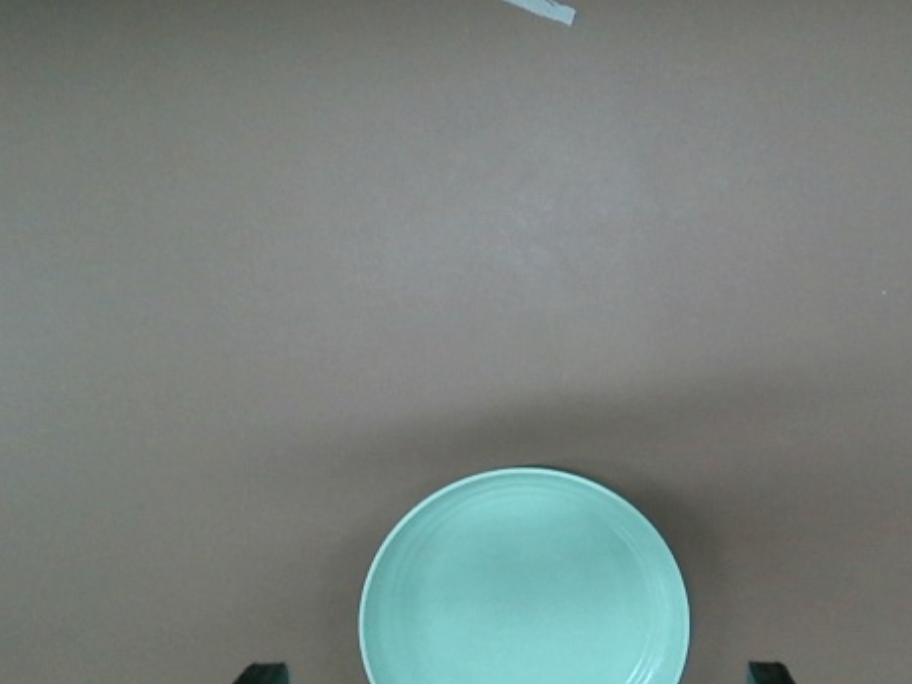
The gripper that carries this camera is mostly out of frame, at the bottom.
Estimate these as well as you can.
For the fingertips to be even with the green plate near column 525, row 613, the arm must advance 30.8 cm.
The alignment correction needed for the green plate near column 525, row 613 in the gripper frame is 1.7 cm left and 10.5 cm down.
